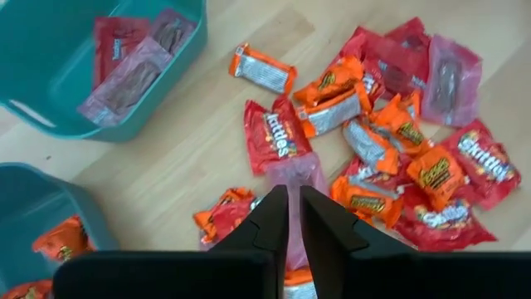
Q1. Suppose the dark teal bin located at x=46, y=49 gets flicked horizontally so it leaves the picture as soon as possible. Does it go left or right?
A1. Left.

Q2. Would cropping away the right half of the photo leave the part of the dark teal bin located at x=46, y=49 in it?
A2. Yes.

